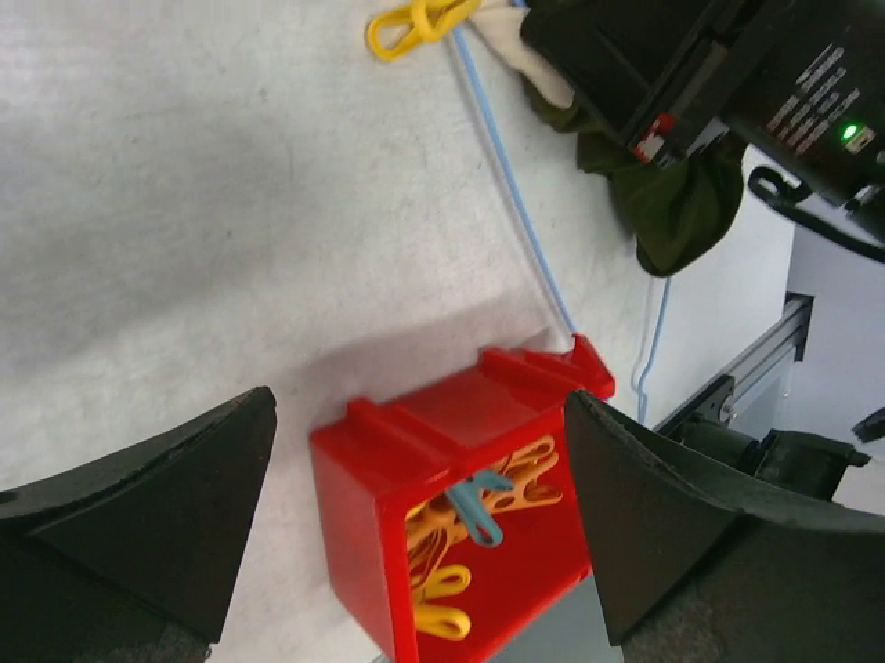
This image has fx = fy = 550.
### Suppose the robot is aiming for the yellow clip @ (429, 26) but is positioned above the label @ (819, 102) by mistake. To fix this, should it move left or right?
left

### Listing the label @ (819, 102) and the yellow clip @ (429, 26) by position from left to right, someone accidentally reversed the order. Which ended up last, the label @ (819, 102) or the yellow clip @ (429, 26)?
the yellow clip

